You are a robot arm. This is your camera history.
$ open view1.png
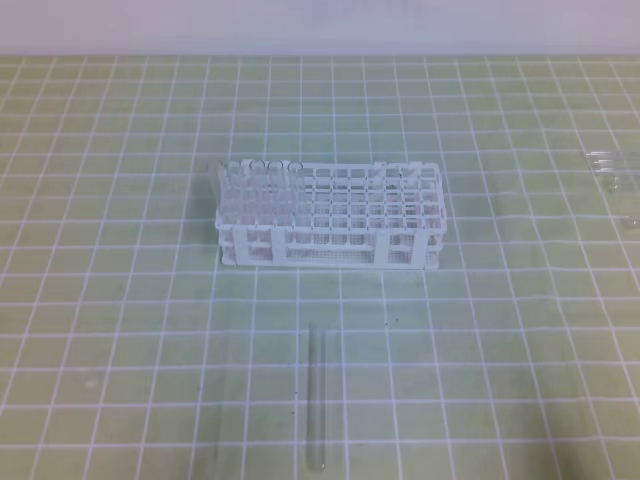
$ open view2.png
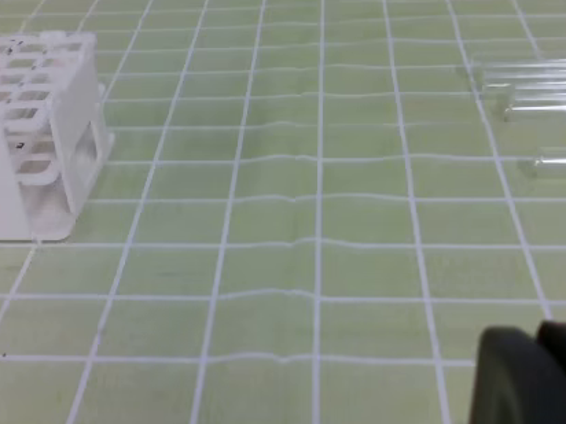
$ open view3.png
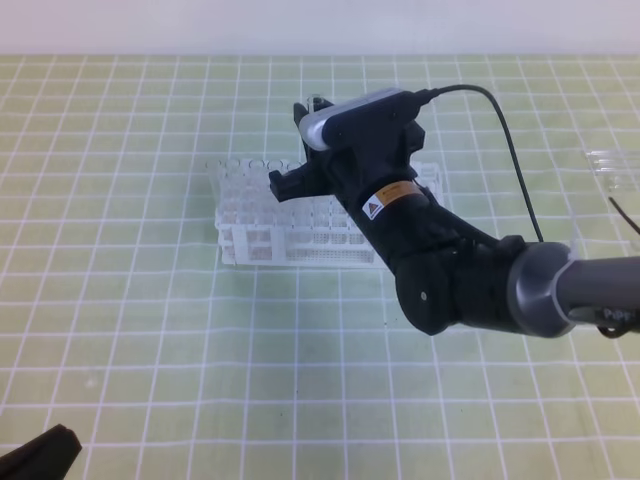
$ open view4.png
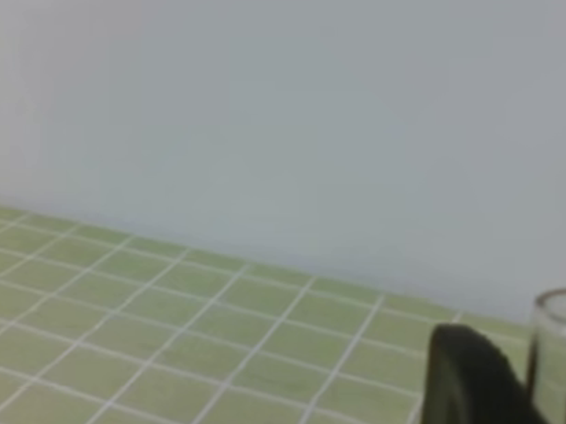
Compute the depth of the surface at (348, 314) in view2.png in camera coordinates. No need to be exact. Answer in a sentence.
Measured from the camera, the surface at (348, 314) in view2.png is 36 cm away.

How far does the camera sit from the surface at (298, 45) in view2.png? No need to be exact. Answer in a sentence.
The camera's distance to the surface at (298, 45) in view2.png comes out to 60 cm.

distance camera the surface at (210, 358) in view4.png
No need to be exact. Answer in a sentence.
Relative to the camera, the surface at (210, 358) in view4.png sits at a depth of 47 cm.

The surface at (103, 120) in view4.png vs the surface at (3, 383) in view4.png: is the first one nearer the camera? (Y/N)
N

